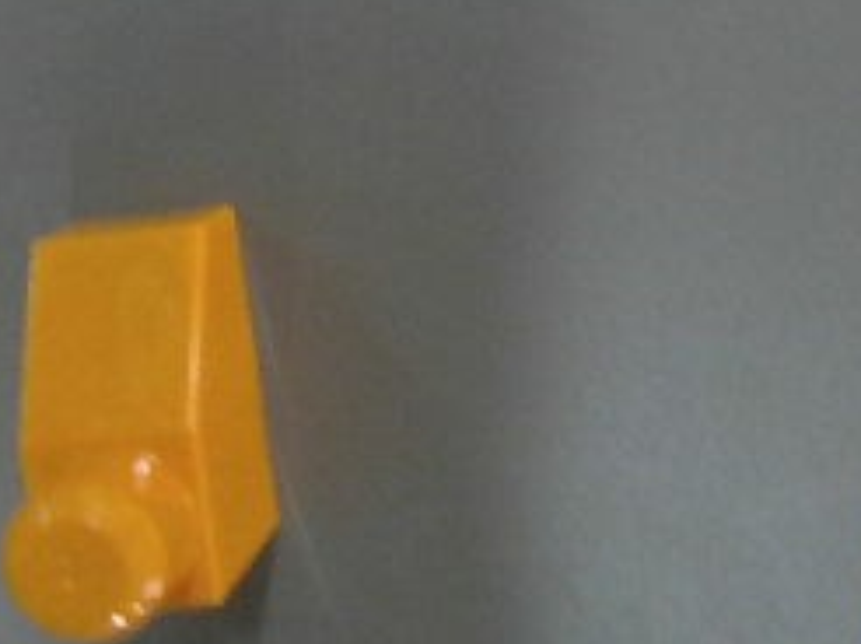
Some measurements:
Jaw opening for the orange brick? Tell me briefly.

Somewhere near 0.04m.

